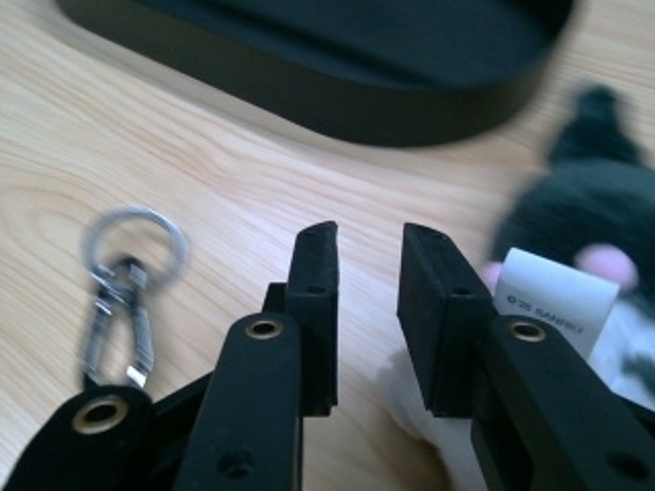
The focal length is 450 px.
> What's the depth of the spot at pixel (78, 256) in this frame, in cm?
15.3 cm
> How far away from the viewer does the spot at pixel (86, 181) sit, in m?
0.173 m
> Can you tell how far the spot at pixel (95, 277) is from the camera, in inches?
5.5 in
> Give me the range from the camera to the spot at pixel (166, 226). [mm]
159 mm
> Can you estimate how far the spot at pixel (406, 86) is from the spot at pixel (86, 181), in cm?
12.6 cm
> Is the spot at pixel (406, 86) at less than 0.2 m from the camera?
Yes
